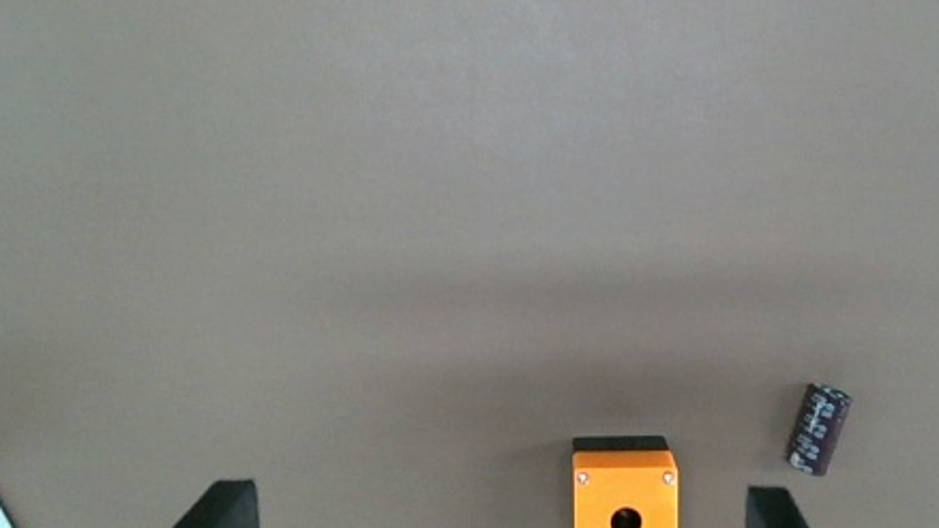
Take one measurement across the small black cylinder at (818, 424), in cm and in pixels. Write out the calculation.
Physical span: about 6.6 cm
Opposite edges: (803, 473), (831, 387)
Apparent span = sqrt((831 - 803)^2 + (473 - 387)^2) = 90 px
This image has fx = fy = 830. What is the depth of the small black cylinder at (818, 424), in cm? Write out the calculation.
Distance from the camera = focal length * physical span / apparent span = 830 * 6.6 / 90 = 60.9 cm
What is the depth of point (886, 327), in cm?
62.2
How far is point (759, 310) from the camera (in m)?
0.621
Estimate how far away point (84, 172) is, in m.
0.610
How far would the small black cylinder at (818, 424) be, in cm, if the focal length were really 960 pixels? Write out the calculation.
Distance from the camera = focal length * physical span / apparent span = 960 * 6.6 / 90 = 70.4 cm
